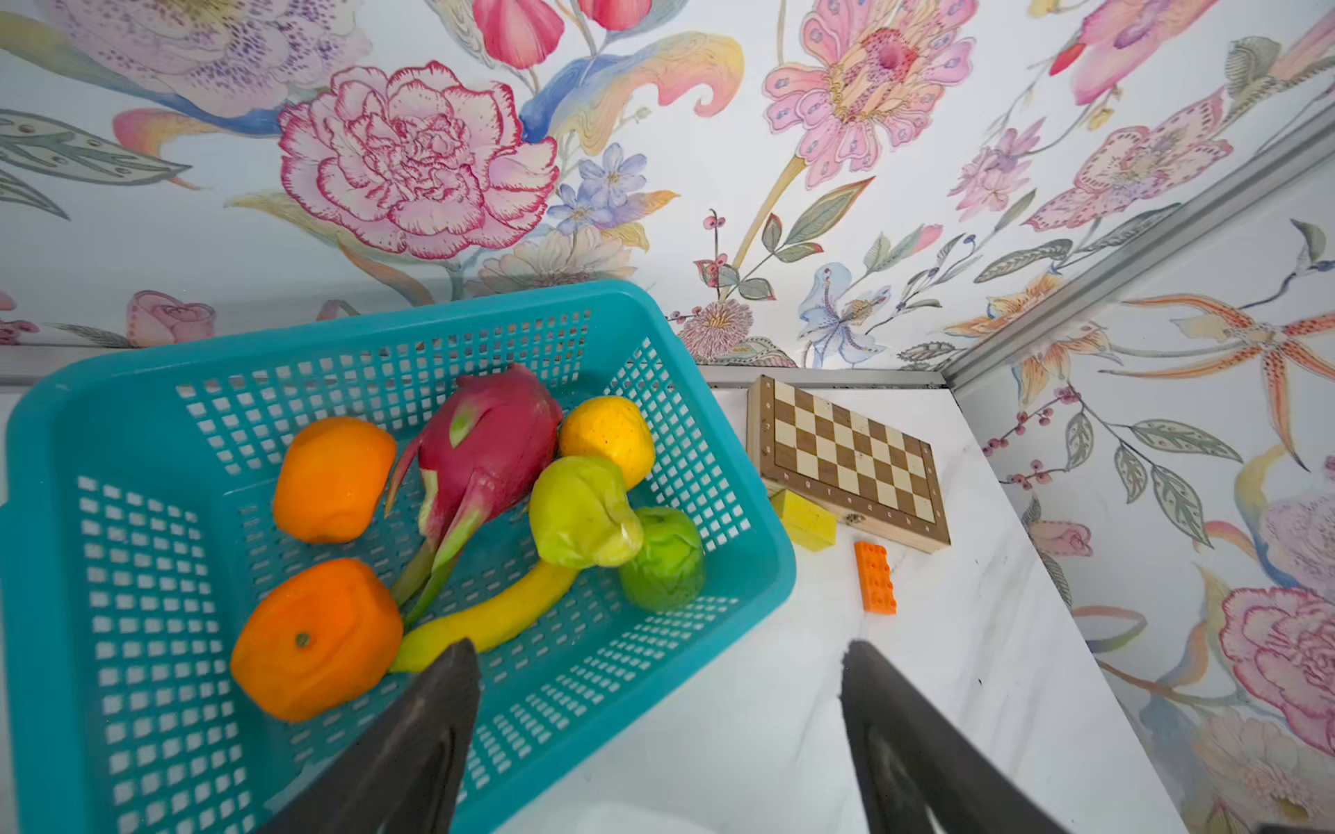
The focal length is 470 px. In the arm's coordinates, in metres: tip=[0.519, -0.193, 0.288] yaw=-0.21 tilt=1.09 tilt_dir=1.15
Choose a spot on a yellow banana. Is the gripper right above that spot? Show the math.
Yellow banana: pixel (491, 614)
Spot straight below the gripper: (507, 718)
Offset right in the picture ~ -0.019 m
Offset up in the picture ~ 0.054 m
Picture right, in the arm's axes = (cos(yaw), sin(yaw)) = (cos(-0.21), sin(-0.21)) = (0.978, -0.208)
Picture up, in the arm's axes = (-sin(yaw), cos(yaw)) = (0.208, 0.978)
Move = offset right * picture right + offset up * picture up = -0.019 * (0.978, -0.208) + 0.054 * (0.208, 0.978) = (-0.007, 0.057) m
New position = tip + move = (0.519, -0.193) + (-0.007, 0.057) = (0.512, -0.136) m
Distance to move = sqrt((-0.007)**2 + 0.057**2) = 0.057 m
Lined up (within 0.02 m)? 0.057 >= 0.02, so no
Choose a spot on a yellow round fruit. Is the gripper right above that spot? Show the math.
Yellow round fruit: pixel (609, 436)
Spot straight below the gripper: (507, 718)
Offset right in the picture ~ 0.041 m
Offset up in the picture ~ 0.165 m
Picture right, in the arm's axes = (cos(yaw), sin(yaw)) = (cos(-0.21), sin(-0.21)) = (0.978, -0.208)
Picture up, in the arm's axes = (-sin(yaw), cos(yaw)) = (0.208, 0.978)
Move = offset right * picture right + offset up * picture up = 0.041 * (0.978, -0.208) + 0.165 * (0.208, 0.978) = (0.074, 0.153) m
New position = tip + move = (0.519, -0.193) + (0.074, 0.153) = (0.593, -0.040) m
Distance to move = sqrt(0.074**2 + 0.153**2) = 0.170 m
Lined up (within 0.02 m)? 0.170 >= 0.02, so no
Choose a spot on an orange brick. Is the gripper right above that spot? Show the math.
Orange brick: pixel (875, 577)
Spot straight below the gripper: (507, 718)
Offset right in the picture ~ 0.340 m
Offset up in the picture ~ 0.111 m
Picture right, in the arm's axes = (cos(yaw), sin(yaw)) = (cos(-0.21), sin(-0.21)) = (0.978, -0.208)
Picture up, in the arm's axes = (-sin(yaw), cos(yaw)) = (0.208, 0.978)
Move = offset right * picture right + offset up * picture up = 0.340 * (0.978, -0.208) + 0.111 * (0.208, 0.978) = (0.356, 0.038) m
New position = tip + move = (0.519, -0.193) + (0.356, 0.038) = (0.875, -0.155) m
Distance to move = sqrt(0.356**2 + 0.038**2) = 0.358 m
Lined up (within 0.02 m)? 0.358 >= 0.02, so no
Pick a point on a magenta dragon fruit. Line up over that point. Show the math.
Magenta dragon fruit: pixel (491, 440)
Spot straight below the gripper: (507, 718)
Offset right in the picture ~ -0.039 m
Offset up in the picture ~ 0.144 m
Picture right, in the arm's axes = (cos(yaw), sin(yaw)) = (cos(-0.21), sin(-0.21)) = (0.978, -0.208)
Picture up, in the arm's axes = (-sin(yaw), cos(yaw)) = (0.208, 0.978)
Move = offset right * picture right + offset up * picture up = -0.039 * (0.978, -0.208) + 0.144 * (0.208, 0.978) = (-0.008, 0.149) m
New position = tip + move = (0.519, -0.193) + (-0.008, 0.149) = (0.511, -0.044) m
Distance to move = sqrt((-0.008)**2 + 0.149**2) = 0.149 m
Lined up before moving (within 0.02 m)? 0.149 >= 0.02, so no
